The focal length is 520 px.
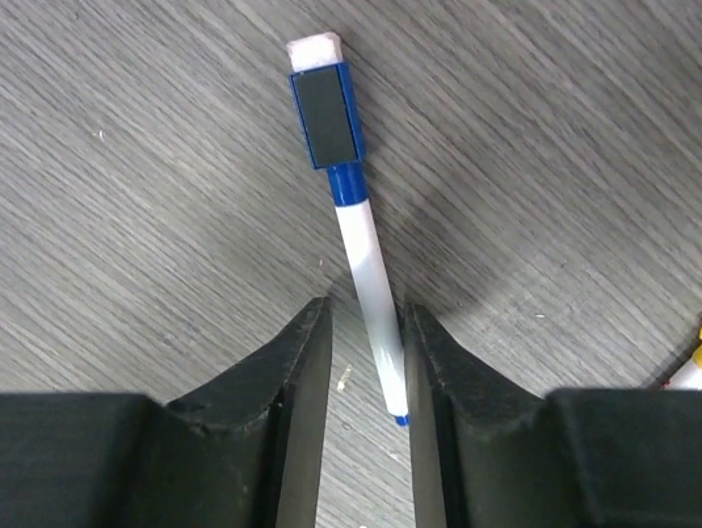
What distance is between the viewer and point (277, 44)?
12.7 centimetres

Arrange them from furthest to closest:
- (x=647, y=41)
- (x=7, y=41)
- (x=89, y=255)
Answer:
1. (x=89, y=255)
2. (x=7, y=41)
3. (x=647, y=41)

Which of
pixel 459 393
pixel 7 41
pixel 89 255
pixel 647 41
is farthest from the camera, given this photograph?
pixel 89 255

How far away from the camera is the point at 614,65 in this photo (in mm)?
117

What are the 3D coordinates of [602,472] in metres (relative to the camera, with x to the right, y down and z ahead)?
(0.016, 0.013, 0.032)

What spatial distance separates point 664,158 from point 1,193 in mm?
185

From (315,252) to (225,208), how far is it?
28 mm

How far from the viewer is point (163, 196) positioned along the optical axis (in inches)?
5.83

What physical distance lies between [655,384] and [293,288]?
11.2 cm

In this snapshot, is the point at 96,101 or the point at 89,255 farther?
the point at 89,255

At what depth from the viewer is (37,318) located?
0.173m

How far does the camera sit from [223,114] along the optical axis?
0.446 feet

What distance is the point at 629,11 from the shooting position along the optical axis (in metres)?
0.112

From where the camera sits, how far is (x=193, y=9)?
0.415 ft

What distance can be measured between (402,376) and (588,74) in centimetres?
9.5

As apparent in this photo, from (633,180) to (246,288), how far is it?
0.365ft

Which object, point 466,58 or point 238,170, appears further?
point 238,170

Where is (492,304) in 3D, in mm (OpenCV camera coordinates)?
(41, 11, 146)

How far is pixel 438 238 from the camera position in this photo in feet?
0.462

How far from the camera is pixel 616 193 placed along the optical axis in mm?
129

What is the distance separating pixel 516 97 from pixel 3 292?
0.553ft

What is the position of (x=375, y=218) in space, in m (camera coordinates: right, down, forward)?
(0.007, -0.012, 0.141)
